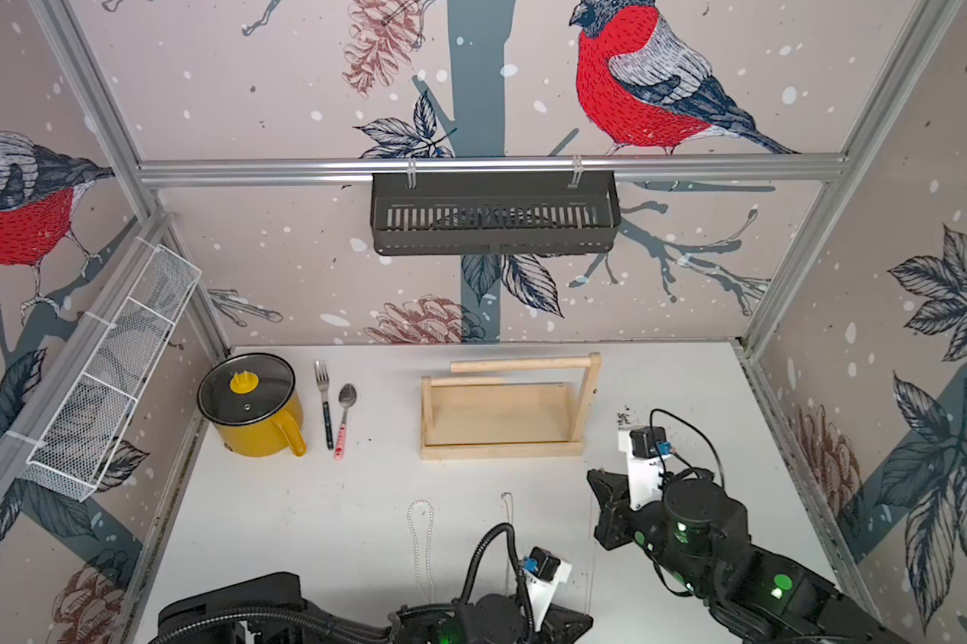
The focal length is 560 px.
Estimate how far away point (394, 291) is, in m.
1.178
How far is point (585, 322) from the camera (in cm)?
120.7
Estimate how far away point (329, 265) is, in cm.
112.3
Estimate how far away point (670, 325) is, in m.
1.230
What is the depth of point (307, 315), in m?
1.219
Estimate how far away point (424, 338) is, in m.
1.263
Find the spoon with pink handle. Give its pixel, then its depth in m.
(348, 394), 1.130 m
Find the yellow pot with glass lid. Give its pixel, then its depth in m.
(255, 403), 0.976 m
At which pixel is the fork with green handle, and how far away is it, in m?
(320, 367), 1.178 m
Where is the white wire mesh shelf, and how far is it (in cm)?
(71, 459), 73.3 cm
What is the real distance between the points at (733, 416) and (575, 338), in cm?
36.5
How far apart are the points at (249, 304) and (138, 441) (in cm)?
36.4
